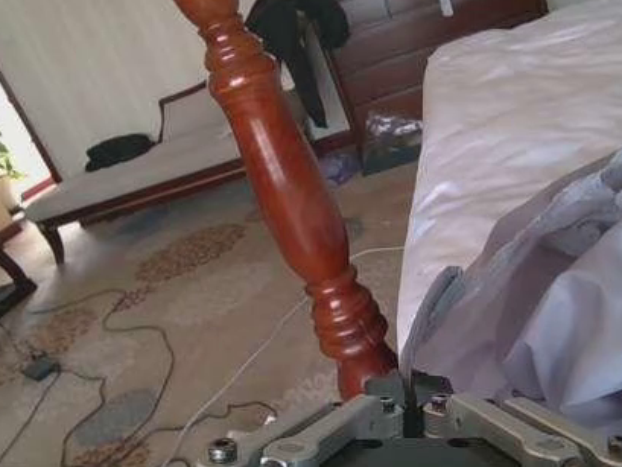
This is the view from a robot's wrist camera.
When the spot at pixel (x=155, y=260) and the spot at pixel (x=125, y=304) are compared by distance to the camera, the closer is the spot at pixel (x=125, y=304).
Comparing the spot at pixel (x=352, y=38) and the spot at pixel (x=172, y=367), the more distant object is the spot at pixel (x=352, y=38).
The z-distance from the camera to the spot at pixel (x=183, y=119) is 13 feet.
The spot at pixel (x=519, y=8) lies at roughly 10 feet from the camera.
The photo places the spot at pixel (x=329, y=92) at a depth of 11 feet.
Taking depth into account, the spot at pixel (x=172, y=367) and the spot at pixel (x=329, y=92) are 7 feet apart.
